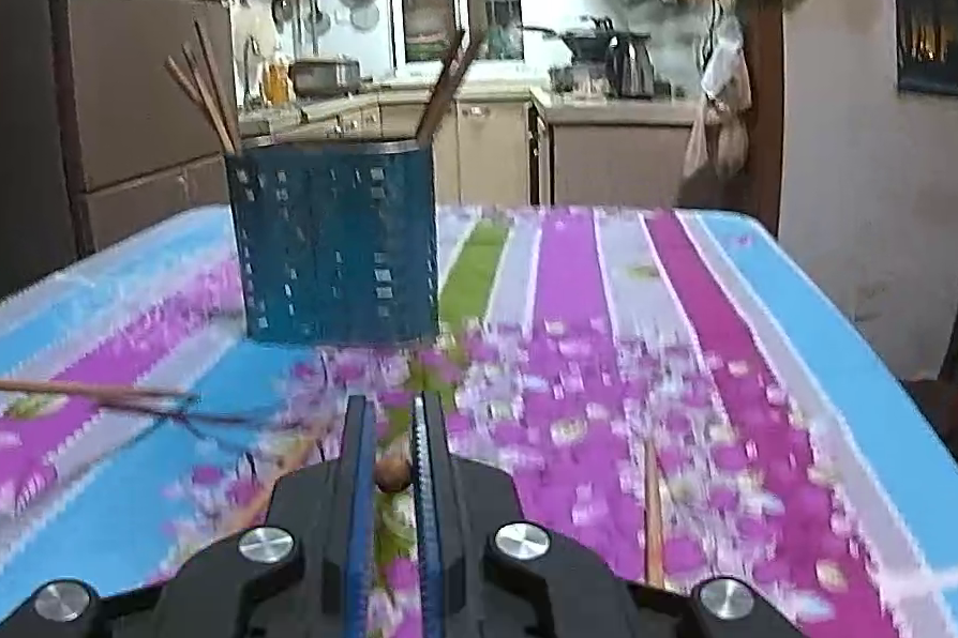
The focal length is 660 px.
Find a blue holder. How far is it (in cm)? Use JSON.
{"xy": [334, 221], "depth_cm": 43.8}
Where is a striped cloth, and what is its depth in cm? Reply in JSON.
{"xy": [602, 346], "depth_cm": 43.7}
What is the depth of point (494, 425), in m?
0.356
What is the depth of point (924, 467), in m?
0.253
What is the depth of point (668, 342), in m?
0.434
